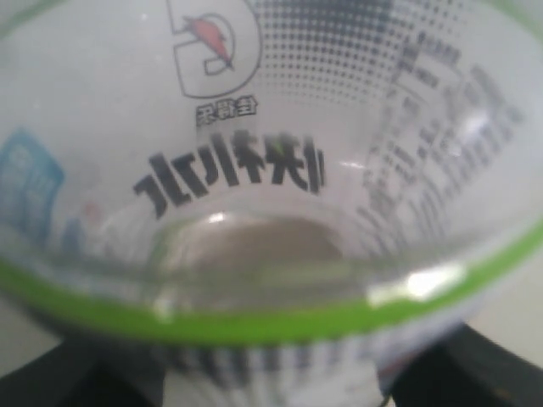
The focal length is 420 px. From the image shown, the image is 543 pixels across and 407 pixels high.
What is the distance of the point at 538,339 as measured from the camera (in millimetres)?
221

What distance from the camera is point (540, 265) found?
255 mm

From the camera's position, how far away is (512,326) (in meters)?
0.222

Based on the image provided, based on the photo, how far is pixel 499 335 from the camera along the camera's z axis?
0.216 m

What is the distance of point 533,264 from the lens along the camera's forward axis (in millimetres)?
254

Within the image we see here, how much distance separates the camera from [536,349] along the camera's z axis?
0.217 metres
